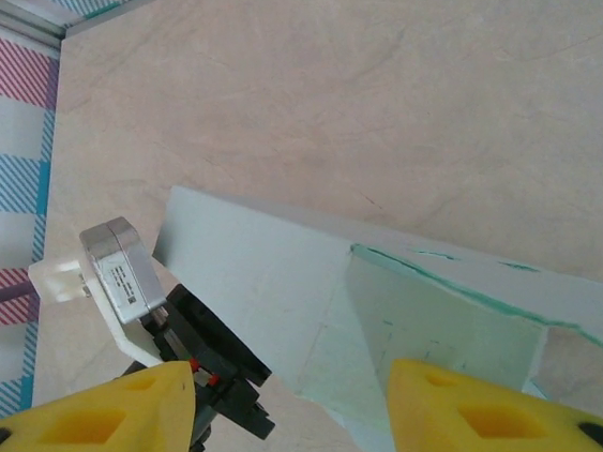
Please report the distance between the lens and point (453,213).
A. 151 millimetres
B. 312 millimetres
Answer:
B. 312 millimetres
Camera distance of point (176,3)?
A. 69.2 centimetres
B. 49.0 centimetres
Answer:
B. 49.0 centimetres
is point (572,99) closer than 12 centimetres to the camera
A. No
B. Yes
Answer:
A. No
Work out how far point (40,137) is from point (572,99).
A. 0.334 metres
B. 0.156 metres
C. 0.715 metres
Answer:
C. 0.715 metres
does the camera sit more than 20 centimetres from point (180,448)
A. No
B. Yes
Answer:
A. No
